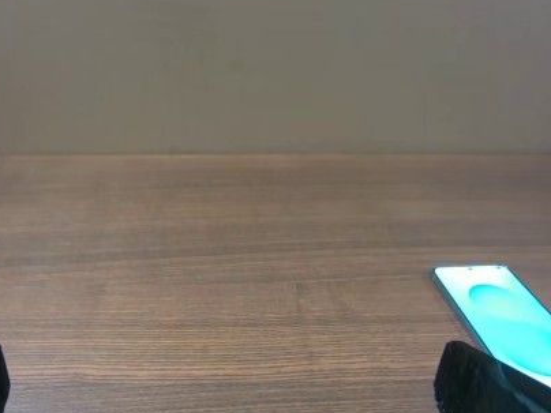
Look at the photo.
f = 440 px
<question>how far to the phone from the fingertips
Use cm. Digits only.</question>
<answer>33.7</answer>
